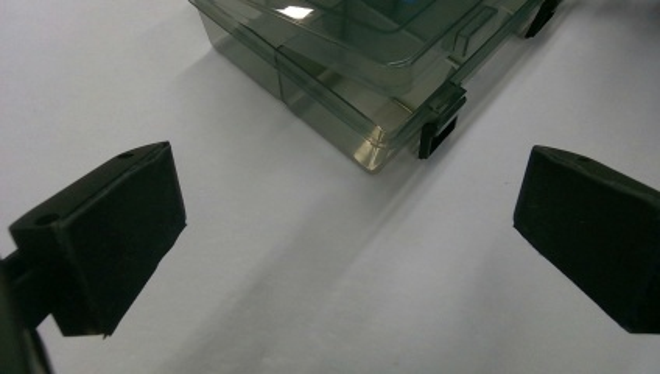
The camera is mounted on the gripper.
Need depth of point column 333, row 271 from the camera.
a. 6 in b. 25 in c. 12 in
a.
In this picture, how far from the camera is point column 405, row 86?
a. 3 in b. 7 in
b.
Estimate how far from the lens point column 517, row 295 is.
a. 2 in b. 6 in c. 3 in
b.
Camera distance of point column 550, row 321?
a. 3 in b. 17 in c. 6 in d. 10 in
c.
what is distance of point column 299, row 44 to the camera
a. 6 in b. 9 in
a.
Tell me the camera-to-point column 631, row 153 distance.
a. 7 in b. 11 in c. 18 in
a.
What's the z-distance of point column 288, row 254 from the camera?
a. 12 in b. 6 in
b.
